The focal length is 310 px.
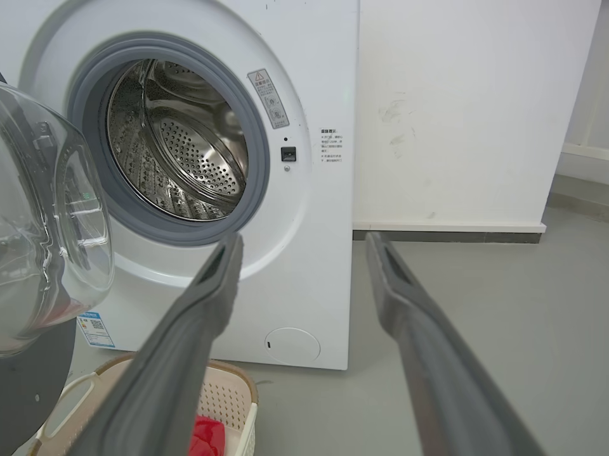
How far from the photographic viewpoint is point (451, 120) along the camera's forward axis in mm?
959

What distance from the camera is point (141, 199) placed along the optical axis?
616 millimetres

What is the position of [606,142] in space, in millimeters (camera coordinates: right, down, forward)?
(1334, -380, 1358)

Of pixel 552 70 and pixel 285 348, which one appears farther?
pixel 552 70

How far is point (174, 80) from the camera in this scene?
0.788 meters

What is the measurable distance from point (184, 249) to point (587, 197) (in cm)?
164.5

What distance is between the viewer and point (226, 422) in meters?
0.559

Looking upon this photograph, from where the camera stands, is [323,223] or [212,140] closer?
[323,223]

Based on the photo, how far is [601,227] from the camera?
1.181 m

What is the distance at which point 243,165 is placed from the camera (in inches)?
33.79

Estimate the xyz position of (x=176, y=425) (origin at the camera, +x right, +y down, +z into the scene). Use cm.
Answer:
(-2.6, 3.9, 6.1)

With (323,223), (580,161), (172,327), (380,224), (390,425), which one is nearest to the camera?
(172,327)

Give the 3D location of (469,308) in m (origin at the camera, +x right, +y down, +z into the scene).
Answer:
(0.436, 0.214, 0.839)

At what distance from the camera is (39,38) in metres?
0.421

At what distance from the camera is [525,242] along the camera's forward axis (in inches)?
43.42

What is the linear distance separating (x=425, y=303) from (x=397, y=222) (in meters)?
1.087

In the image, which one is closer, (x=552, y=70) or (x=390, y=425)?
(x=390, y=425)

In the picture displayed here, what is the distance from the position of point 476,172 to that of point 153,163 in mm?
983

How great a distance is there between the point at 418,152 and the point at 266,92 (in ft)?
2.347

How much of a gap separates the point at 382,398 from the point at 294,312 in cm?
25.6

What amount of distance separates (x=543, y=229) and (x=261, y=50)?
1110 millimetres

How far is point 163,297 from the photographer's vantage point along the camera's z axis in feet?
2.008

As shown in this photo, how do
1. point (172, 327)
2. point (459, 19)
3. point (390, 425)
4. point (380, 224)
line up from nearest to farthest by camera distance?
point (172, 327) → point (390, 425) → point (459, 19) → point (380, 224)
